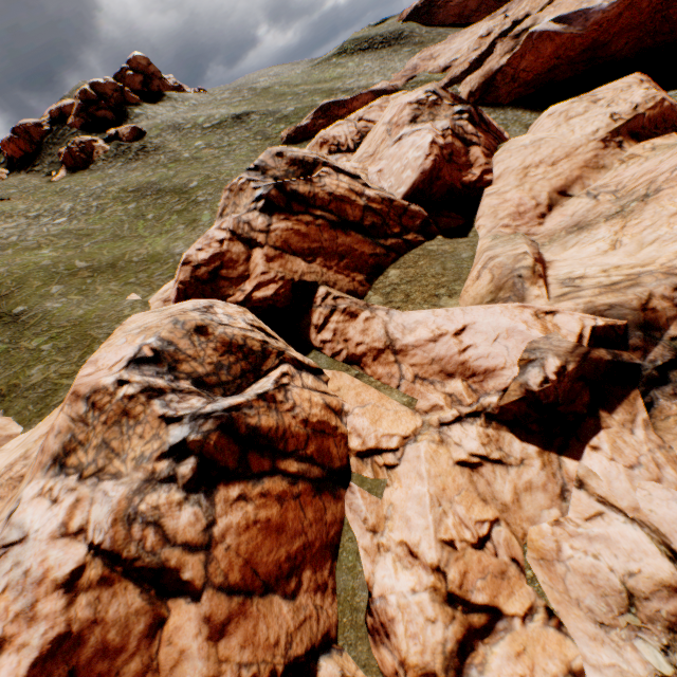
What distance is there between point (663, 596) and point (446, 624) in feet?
18.0

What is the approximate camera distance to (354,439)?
546 inches

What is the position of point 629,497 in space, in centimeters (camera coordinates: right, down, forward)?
(853, 466, 991)

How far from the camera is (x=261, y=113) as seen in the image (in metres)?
50.6

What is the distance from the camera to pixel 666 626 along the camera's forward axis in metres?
8.36

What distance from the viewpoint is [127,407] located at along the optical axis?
1045cm

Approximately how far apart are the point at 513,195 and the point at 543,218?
8.46 ft

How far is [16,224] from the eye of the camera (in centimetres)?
3684

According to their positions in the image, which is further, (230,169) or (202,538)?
(230,169)

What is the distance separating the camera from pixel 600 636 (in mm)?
8812

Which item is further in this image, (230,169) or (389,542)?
(230,169)

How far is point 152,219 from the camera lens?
34125mm

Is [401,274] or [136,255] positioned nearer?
[401,274]

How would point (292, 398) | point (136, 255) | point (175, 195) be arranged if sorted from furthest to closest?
point (175, 195) > point (136, 255) > point (292, 398)

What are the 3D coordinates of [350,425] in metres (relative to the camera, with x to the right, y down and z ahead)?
(0.52, 3.70, 14.35)

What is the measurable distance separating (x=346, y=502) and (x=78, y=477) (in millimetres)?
8480

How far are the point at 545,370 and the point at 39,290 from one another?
112 ft

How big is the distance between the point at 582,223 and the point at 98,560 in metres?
24.7

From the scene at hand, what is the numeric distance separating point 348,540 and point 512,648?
525 centimetres

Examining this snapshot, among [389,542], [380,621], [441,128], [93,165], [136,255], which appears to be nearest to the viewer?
[380,621]

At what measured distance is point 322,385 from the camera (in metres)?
15.6

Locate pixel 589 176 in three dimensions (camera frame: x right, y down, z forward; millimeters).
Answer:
(15922, -10291, 21453)

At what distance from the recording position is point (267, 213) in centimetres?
2028
